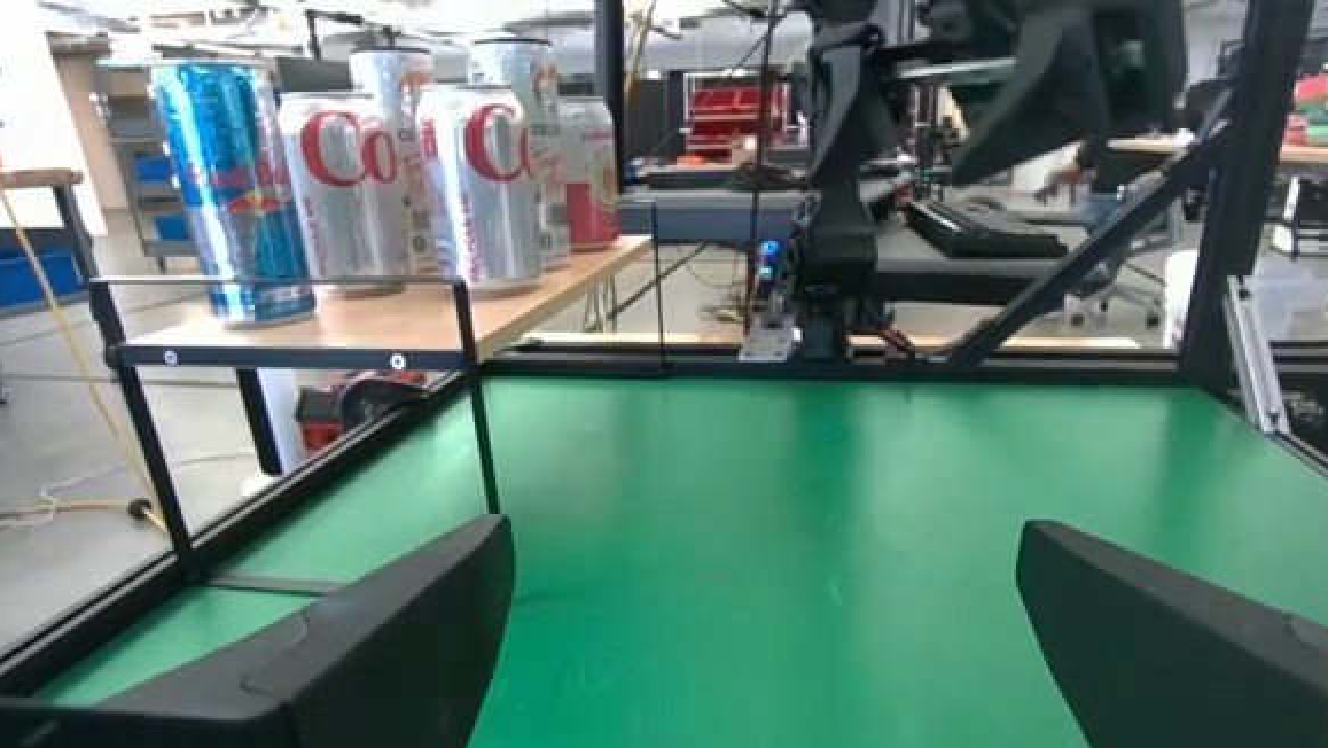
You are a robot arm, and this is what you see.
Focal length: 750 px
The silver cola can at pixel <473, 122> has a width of 5.9 centimetres.
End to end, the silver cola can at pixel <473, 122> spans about 11.8 centimetres.
